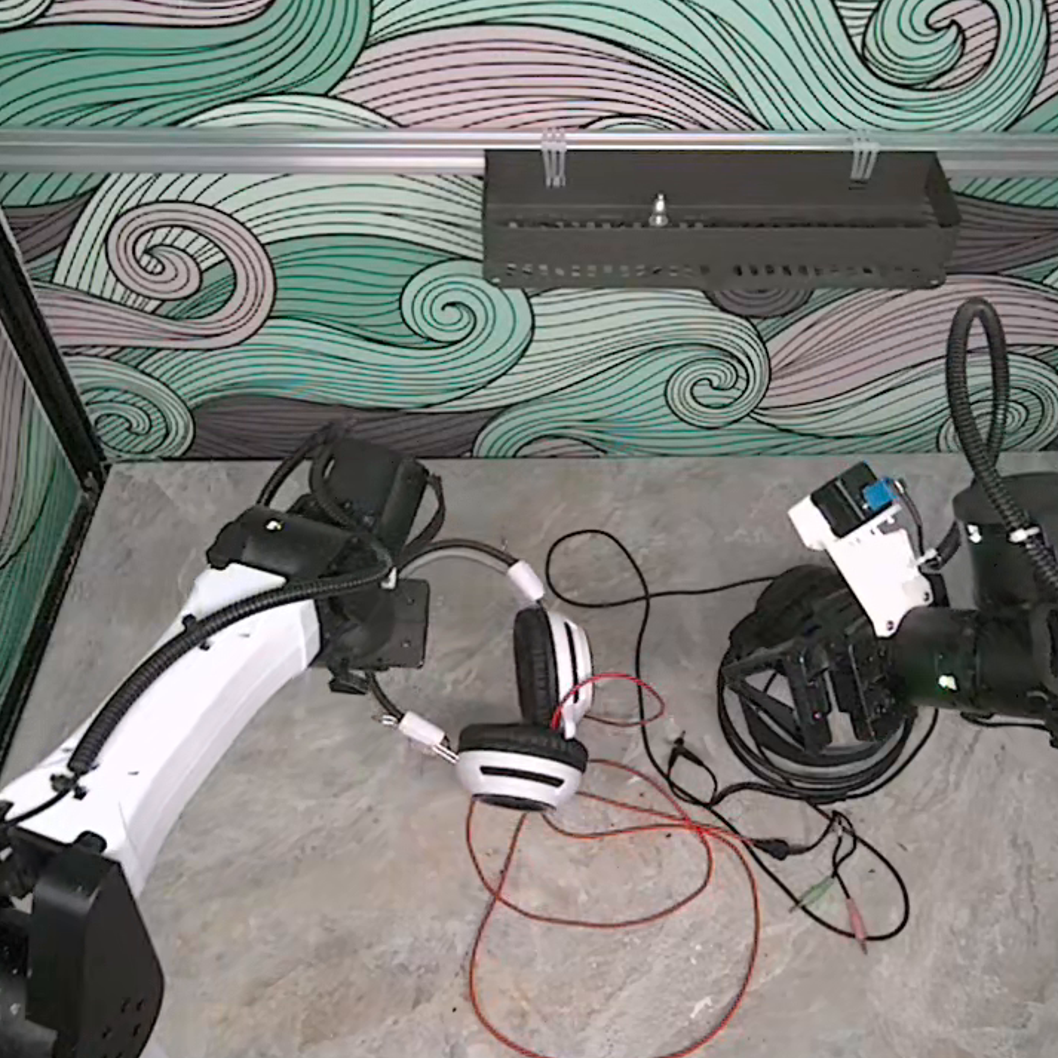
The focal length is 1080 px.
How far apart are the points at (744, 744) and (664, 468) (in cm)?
39.0
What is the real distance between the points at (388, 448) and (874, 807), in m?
0.569
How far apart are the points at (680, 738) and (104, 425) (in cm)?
75.4
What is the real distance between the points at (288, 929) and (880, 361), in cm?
84.0
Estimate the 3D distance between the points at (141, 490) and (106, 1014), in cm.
86.0
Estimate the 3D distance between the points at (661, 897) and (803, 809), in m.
0.157
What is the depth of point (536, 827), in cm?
95.8
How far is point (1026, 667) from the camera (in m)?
0.548
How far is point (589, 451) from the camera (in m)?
1.288
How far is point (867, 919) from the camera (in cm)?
90.2
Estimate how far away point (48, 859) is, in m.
0.461
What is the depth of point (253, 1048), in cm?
83.1
